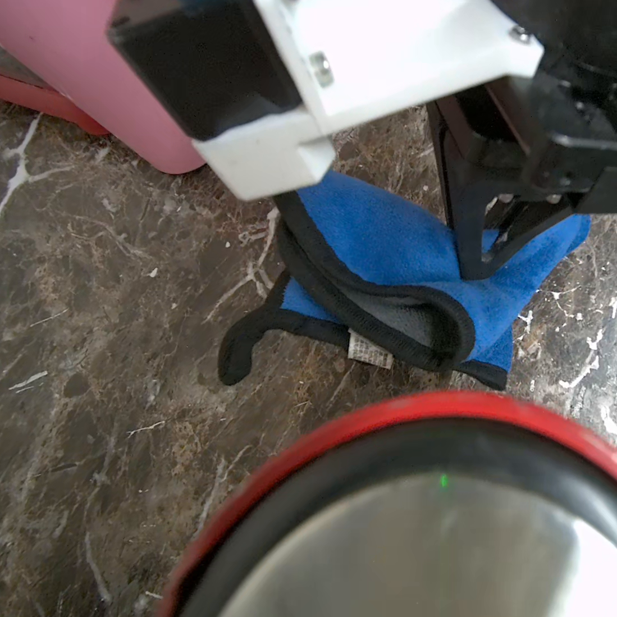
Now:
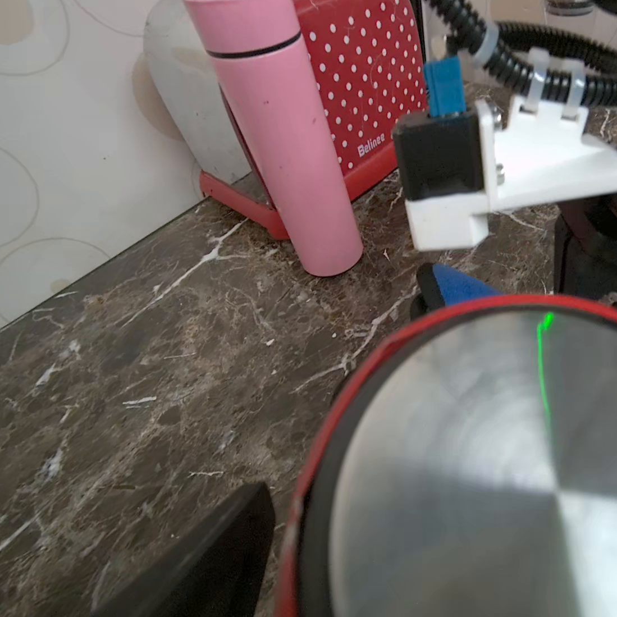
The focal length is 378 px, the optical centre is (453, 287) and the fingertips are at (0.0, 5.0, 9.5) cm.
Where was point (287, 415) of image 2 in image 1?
[209, 346]
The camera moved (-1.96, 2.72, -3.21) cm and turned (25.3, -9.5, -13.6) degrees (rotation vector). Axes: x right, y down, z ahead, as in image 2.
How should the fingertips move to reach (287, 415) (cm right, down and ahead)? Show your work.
Match in image 1: (209, 346)
Lens distortion: small
Corrected for the turn = (209, 346) rotated by (-25.3, 9.5, 13.6) degrees = (236, 465)
Parallax in x = 236 - 287 = -51 px
Pixels from centre = 236 - 453 = -217 px
Depth = (focal length · move right - pixels from centre · move ahead) / parallax = (378 · (-1.96) - (-217) · (-3.21)) / (-51) = (-740.88 - 696.57) / (-51) = -1437.45 / (-51) = 28.2 cm
Right of the camera ≈ -12.4 cm
Down from the camera ≈ 8.9 cm
From the fingertips = (right, down, depth) - fingertips = (-12.4, 8.9, 28.2) - (0.0, 5.0, 9.5) = (-12.4, 3.9, 18.7) cm
Would closing now pinch that exact spot? no
